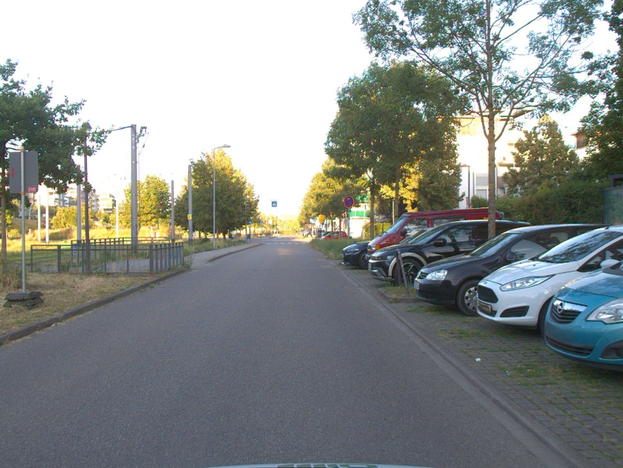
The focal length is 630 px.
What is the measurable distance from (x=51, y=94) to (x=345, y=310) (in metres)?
9.05

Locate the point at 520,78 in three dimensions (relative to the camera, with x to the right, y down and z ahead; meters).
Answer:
(4.46, -3.15, 13.54)

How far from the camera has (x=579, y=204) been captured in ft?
71.6

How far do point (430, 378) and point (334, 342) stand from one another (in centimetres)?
214

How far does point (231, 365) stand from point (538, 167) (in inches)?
2301

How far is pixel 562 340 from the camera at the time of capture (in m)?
6.57

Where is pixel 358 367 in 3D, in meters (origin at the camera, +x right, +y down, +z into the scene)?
(0.52, 1.42, 7.04)

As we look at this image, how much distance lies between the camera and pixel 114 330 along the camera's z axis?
9.75m

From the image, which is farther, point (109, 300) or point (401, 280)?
point (401, 280)

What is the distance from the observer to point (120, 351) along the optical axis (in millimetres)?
7968

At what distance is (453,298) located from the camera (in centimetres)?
1102

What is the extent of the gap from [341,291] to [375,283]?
206 cm

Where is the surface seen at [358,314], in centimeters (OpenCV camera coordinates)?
(85, 139, 1138)

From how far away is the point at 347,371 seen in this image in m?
6.91

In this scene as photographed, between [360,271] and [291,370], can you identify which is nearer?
[291,370]

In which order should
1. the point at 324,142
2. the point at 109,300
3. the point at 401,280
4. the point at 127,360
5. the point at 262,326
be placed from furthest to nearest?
the point at 324,142, the point at 401,280, the point at 109,300, the point at 262,326, the point at 127,360

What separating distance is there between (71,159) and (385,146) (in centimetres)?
1556

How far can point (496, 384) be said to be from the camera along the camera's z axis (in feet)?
20.5

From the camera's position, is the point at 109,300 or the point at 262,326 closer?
the point at 262,326

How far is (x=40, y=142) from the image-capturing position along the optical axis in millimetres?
14912

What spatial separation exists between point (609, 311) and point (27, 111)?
12129 millimetres

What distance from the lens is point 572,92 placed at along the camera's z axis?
44.1 ft

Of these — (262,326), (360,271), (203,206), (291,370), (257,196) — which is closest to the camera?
(291,370)
